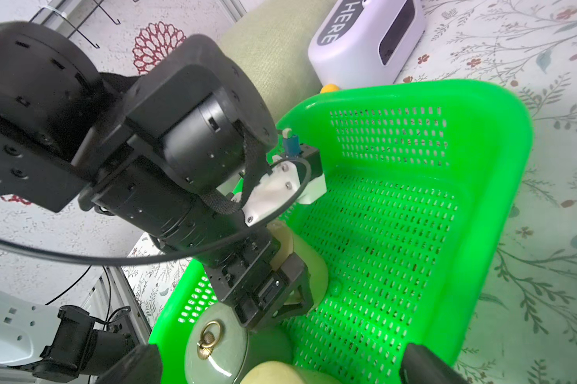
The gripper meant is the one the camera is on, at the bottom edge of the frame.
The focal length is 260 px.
How far left or right should I steer the arm to line up with the bright green basket at pixel 426,148? In millimeters, please. Answer in a sentence.
That's 150 mm to the right.
Am I, at my fingertips, closer than 300 mm to the green canister at pixel 225,349? (yes/no)
yes
What's the forward offset of the bright green basket at pixel 426,148 from the fingertips along the tool axis? In millimeters, please. Tell me briefly.
Close to 213 mm.
Camera frame question: should the TCP go up or down to point at the bright green basket at pixel 426,148? Tell me briefly.
Up, as the camera sees it.
